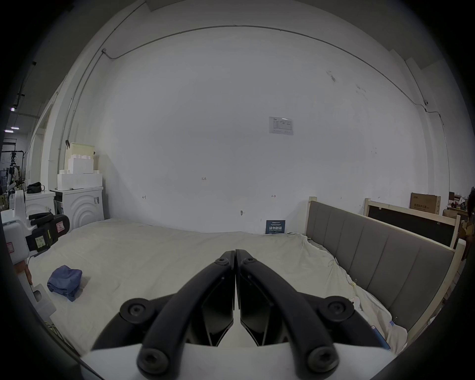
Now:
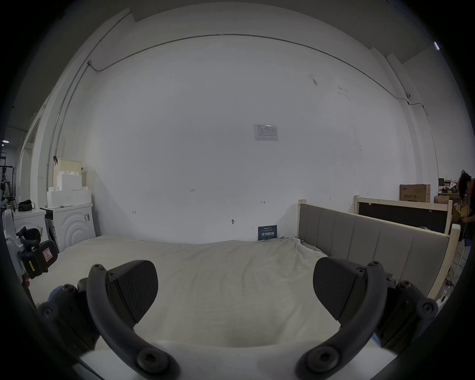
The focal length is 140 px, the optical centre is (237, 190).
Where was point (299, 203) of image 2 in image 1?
[310, 200]
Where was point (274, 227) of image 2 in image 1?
[283, 222]
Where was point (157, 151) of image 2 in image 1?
[171, 138]
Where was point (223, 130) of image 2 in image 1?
[238, 121]
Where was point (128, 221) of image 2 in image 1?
[138, 205]
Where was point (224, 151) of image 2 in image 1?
[238, 141]
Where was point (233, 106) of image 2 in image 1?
[249, 98]
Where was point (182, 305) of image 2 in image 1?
hidden
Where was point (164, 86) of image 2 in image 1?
[180, 74]
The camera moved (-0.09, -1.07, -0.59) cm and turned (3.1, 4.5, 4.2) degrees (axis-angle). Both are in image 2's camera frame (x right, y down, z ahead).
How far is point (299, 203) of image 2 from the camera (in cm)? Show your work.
Match in image 1: (310, 200)
Lens distortion: too large to triangulate
Depth by eye ~ 115.2 cm
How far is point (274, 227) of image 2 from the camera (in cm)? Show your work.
Match in image 1: (283, 222)
Lens distortion: small
Without the rotation = (283, 222) rotated by (-3.1, -4.5, -4.2) degrees = (274, 226)
Parallax in y = 226 - 227 = -1 px, too small to triangulate
Depth by eye ~ 122.3 cm
